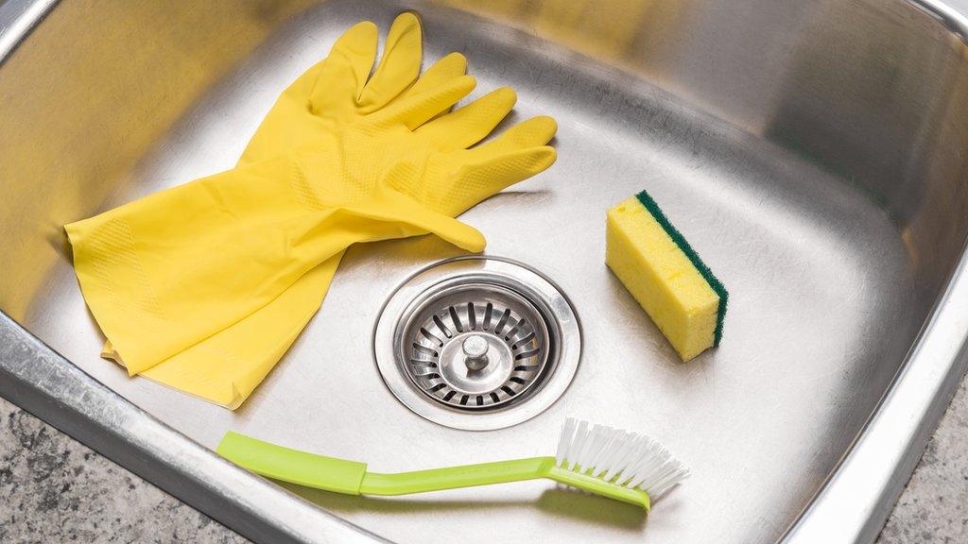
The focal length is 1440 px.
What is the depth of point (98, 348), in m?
0.807
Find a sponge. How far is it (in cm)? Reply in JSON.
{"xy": [665, 276], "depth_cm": 75.5}
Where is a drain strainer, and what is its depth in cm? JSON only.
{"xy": [477, 344], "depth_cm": 80.7}
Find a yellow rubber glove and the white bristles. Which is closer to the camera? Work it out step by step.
Yellow rubber glove: at (442, 192), depth ≈ 84.3 cm
White bristles: at (618, 457), depth ≈ 72.5 cm
Depths: 72.5 < 84.3
Closer: white bristles
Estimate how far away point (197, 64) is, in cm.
88.6
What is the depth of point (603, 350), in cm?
80.7
